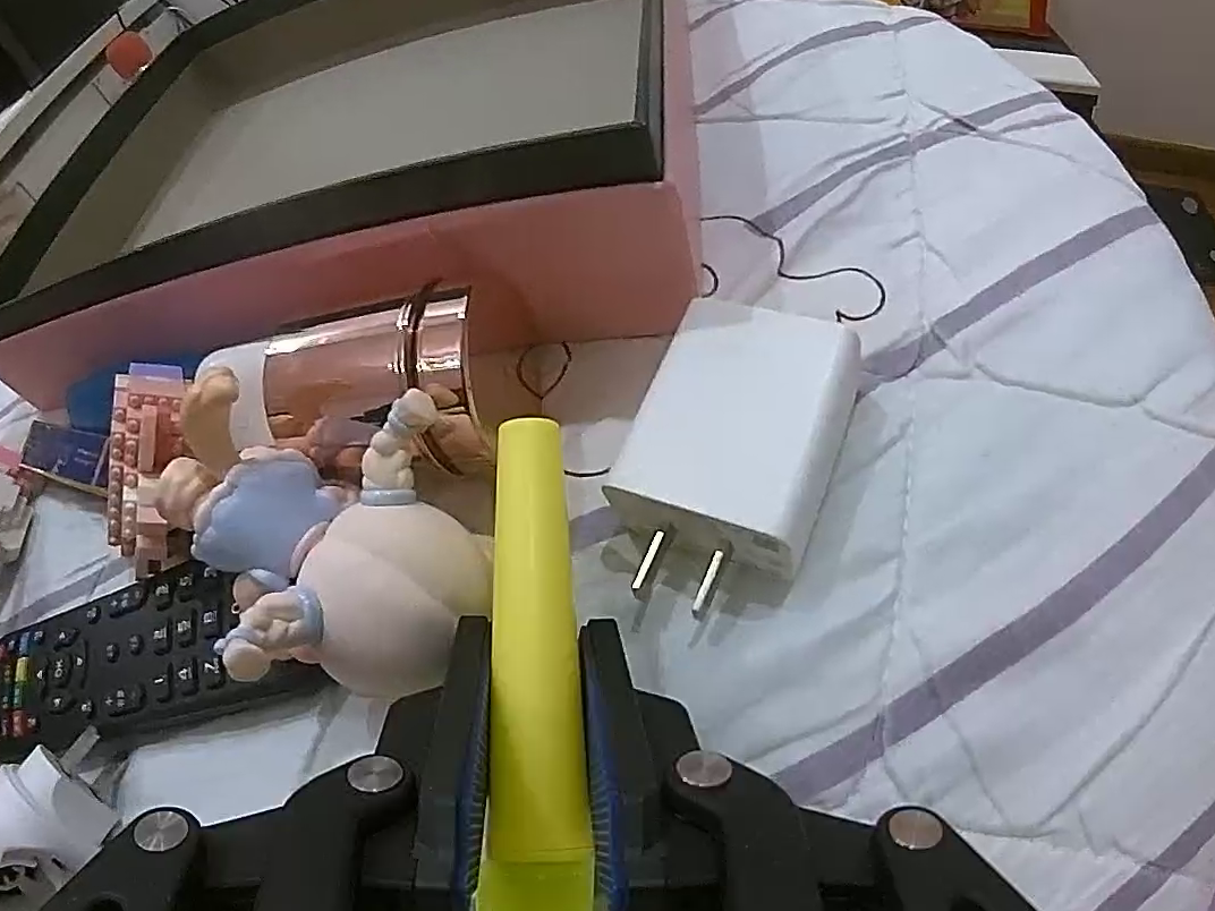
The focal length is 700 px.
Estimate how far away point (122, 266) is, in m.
0.17
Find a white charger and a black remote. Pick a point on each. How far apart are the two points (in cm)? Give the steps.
White charger: pixel (724, 469), depth ~ 12.6 cm
Black remote: pixel (126, 663), depth ~ 16.0 cm
Offset in the image plane ~ 15.3 cm
Depth offset = 16.0 - 12.6 = 3.4 cm
Straight-line distance = sqrt(offset in the image plane**2 + depth offset**2) = sqrt(15.3**2 + 3.4**2) = 15.7 cm
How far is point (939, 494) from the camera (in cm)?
12.5
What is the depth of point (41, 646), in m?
0.17
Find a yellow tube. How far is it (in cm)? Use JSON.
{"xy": [535, 894], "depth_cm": 8.4}
